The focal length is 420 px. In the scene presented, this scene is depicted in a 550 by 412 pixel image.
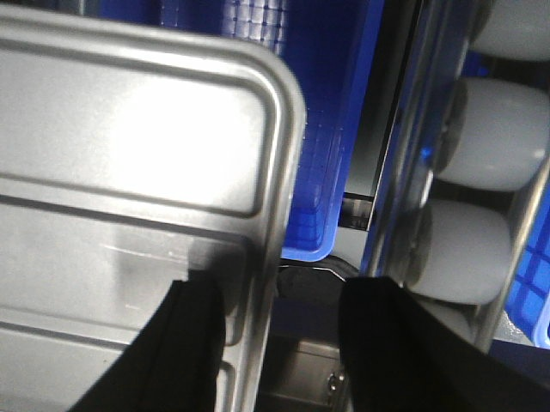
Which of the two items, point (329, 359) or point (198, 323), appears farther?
point (329, 359)

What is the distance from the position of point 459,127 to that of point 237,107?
4.9cm

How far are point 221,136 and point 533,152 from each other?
0.218 feet

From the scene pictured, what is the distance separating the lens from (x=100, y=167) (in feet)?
0.365

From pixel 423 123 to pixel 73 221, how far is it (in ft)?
0.292

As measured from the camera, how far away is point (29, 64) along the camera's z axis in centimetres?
10.6

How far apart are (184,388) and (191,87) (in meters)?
0.065

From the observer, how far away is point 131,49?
0.331ft

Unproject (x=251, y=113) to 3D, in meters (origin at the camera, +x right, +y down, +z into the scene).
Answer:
(-0.005, -0.019, 0.102)

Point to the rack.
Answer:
[335, 129]

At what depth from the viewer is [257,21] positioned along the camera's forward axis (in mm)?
586

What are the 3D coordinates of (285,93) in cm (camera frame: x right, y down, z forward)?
(0.3, -2.3, 9.8)

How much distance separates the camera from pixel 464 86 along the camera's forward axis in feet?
0.282

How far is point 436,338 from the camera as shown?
8.1cm

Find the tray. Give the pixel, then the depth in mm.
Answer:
[130,154], 107 mm

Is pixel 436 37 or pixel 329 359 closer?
pixel 436 37

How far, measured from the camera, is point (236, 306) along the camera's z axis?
0.373 feet

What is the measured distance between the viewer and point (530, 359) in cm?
14.0
